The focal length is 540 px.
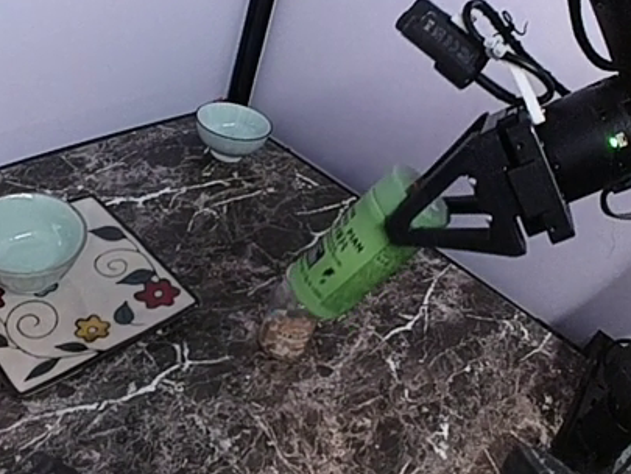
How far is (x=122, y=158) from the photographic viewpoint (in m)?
0.705

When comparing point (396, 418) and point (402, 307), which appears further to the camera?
point (402, 307)

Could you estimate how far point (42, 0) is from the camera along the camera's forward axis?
55.1 cm

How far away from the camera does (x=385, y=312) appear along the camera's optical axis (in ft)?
2.011

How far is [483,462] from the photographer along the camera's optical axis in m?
0.478

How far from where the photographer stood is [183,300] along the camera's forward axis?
0.519m

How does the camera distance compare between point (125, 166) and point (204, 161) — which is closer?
point (125, 166)

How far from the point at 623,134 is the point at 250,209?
514mm

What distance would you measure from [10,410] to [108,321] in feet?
0.427

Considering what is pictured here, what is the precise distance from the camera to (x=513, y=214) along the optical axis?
0.261 meters

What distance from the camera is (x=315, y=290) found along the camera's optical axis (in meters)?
0.351

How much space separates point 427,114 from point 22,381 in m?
0.627

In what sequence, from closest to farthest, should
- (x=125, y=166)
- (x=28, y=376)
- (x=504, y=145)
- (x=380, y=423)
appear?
(x=504, y=145) → (x=28, y=376) → (x=380, y=423) → (x=125, y=166)

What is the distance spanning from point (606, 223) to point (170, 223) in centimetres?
57.0

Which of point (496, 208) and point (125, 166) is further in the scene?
point (125, 166)

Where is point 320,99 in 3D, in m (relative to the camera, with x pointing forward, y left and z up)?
(0.869, -0.009, 0.228)

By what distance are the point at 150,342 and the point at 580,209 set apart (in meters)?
0.567

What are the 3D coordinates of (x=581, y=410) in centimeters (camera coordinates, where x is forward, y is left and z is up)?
(55.1, -31.1, -20.4)

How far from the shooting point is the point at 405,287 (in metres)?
0.658

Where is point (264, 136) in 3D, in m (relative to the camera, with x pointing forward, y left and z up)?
(0.738, 0.072, 0.140)

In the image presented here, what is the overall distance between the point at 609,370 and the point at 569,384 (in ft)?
0.435

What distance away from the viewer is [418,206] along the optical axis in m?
0.294

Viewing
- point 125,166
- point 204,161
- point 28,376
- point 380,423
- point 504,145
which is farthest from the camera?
point 204,161
